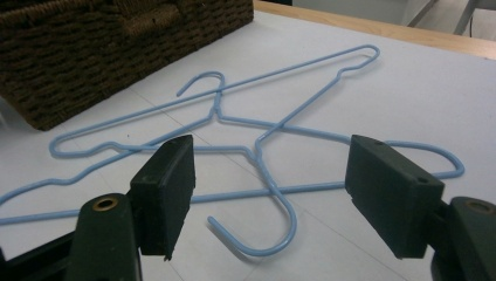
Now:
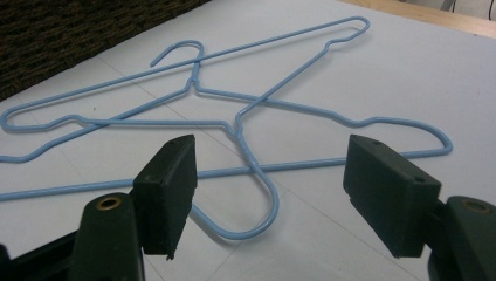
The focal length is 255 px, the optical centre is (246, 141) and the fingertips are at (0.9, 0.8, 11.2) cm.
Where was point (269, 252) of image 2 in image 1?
[288, 269]
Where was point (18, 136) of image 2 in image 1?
[64, 161]
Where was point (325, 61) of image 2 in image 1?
[338, 88]
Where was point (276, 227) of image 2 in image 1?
[295, 246]
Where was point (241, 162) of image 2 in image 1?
[261, 185]
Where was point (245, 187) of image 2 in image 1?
[265, 208]
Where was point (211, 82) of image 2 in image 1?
[232, 110]
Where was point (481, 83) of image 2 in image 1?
[492, 106]
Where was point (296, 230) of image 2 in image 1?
[313, 248]
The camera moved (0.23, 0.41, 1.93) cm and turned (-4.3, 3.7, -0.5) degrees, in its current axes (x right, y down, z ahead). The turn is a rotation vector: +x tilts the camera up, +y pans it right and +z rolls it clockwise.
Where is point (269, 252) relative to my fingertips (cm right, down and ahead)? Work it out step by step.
In image 1: (288, 269)
Lens distortion: small
Without the rotation = (288, 269) rotated by (4.3, -3.7, 0.5) degrees = (269, 245)
Shift in y = 245 - 252 = -7 px, too small to triangulate
Estimated depth ≈ 15.0 cm
Right of the camera = (x - centre x) * depth / focal length = (269 - 246) * 15.0 / 255 = 1.4 cm
Down from the camera = (y - centre y) * depth / focal length = (252 - 141) * 15.0 / 255 = 6.5 cm
From the fingertips = (right, down, depth) - fingertips = (1.4, 6.5, 15.0) - (0.9, 0.8, 11.2) = (0.5, 5.7, 3.8) cm
Between the fingers? no
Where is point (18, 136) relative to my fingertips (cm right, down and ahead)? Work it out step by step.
In image 1: (64, 161)
Lens distortion: small
Without the rotation = (64, 161) rotated by (4.3, -3.7, 0.5) degrees = (38, 141)
Shift in x = 38 - 18 = 20 px
Pixels from centre = 38 - 246 = -208 px
Depth = (focal length * move right - pixels from centre * move ahead) / shift = (255 * 0.23 - (-208) * 1.93) / 20 = (58.65 - (-401.44)) / 20 = 460.09 / 20 = 23.0 cm
Right of the camera ≈ -20.9 cm
Down from the camera ≈ -0.4 cm
From the fingertips = (right, down, depth) - fingertips = (-20.9, -0.4, 23.0) - (0.9, 0.8, 11.2) = (-21.8, -1.2, 11.8) cm
Between the fingers? no
